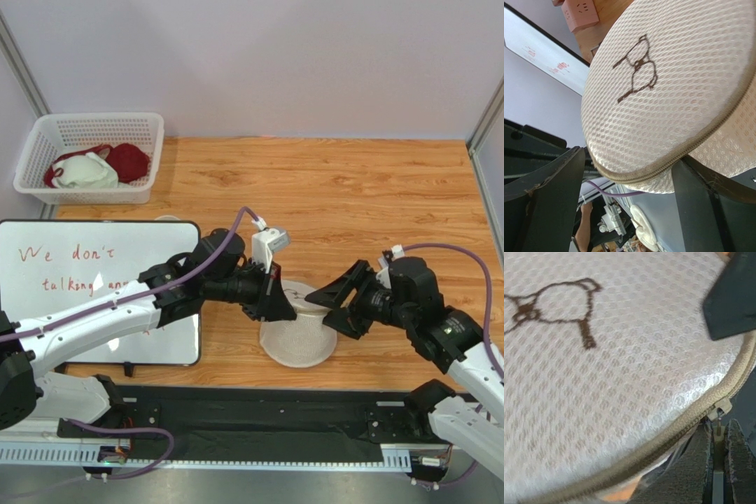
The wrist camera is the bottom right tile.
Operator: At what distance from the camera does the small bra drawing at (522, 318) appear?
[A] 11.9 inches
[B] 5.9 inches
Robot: B
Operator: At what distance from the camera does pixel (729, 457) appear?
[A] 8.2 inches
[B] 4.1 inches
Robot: B
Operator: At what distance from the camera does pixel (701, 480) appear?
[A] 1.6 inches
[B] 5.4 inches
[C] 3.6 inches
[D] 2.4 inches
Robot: C
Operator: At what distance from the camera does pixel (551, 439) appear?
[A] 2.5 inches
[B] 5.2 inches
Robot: B
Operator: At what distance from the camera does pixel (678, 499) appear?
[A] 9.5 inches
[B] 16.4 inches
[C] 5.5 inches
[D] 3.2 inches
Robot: D
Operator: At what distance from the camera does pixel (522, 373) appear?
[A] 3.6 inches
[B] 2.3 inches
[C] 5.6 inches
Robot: C
